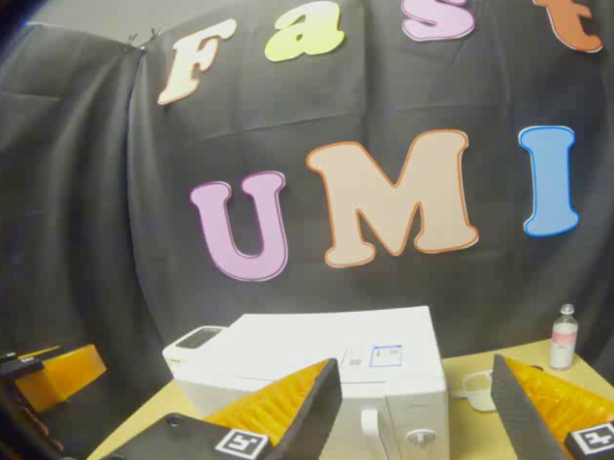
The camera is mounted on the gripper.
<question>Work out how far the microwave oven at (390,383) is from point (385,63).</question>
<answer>approx. 28.4 inches</answer>
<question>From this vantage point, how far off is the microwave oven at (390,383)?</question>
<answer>approx. 13.6 inches</answer>
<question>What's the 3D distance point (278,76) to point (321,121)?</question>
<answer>approx. 7.6 inches</answer>
